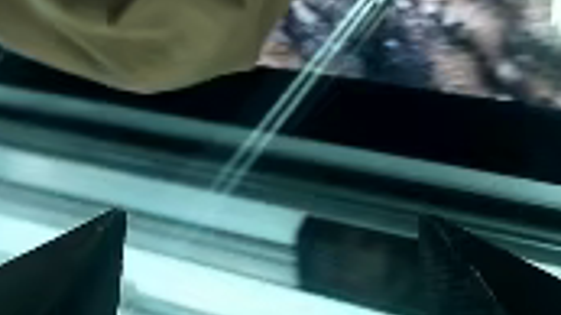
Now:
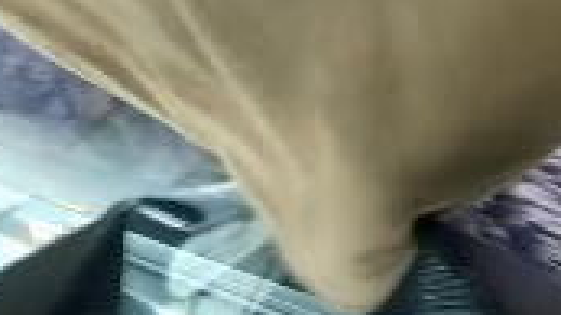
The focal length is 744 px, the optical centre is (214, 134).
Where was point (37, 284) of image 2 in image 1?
on the gripper
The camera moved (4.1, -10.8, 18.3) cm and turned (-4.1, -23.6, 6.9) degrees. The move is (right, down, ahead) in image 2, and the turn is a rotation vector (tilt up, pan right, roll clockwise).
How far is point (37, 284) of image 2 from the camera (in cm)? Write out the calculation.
Match in image 1: it moves with the camera, so can't triangulate
Estimated depth ≈ 13.2 cm
